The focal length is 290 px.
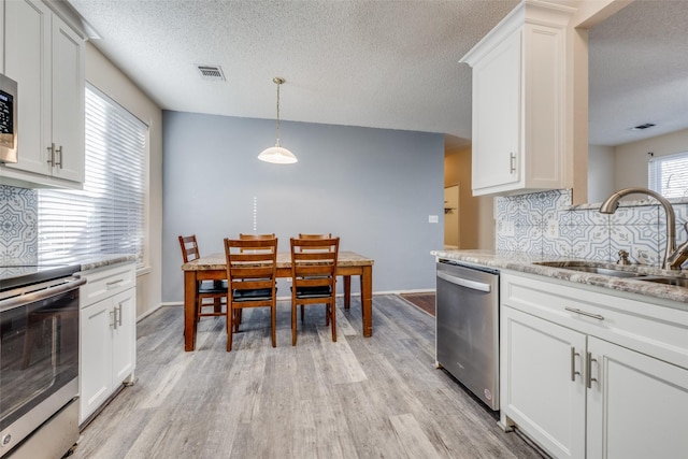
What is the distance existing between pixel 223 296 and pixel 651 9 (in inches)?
154

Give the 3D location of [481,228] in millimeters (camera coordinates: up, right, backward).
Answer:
(21, 2697, -5609)

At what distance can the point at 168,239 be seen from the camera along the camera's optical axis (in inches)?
148

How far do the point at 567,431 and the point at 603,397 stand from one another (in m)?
0.26

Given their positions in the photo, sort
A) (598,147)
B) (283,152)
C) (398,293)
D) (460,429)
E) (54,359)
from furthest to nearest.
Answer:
(598,147)
(398,293)
(283,152)
(460,429)
(54,359)

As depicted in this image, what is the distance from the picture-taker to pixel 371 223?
4.36m

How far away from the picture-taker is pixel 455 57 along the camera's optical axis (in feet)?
8.32

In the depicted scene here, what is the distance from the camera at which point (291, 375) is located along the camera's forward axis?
2.04 meters

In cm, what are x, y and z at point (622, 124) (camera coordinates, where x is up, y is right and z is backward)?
(164, 435, -445)

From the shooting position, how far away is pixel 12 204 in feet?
5.51

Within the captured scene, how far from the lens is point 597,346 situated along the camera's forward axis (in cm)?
106

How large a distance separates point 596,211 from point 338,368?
1.94m

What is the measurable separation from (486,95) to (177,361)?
10.1ft

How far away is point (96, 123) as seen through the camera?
8.31 ft

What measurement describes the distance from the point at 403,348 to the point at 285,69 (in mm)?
2787

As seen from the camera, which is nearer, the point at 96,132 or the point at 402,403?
the point at 402,403

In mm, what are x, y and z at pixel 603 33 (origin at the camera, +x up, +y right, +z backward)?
(1577, 2092, -2297)

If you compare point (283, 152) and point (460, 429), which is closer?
point (460, 429)

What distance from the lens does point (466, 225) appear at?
19.6 ft

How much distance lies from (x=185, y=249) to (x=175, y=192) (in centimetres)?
137

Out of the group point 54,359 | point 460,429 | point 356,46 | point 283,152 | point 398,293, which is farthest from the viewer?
point 398,293

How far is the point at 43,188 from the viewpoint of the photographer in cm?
181

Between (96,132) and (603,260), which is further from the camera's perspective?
(96,132)
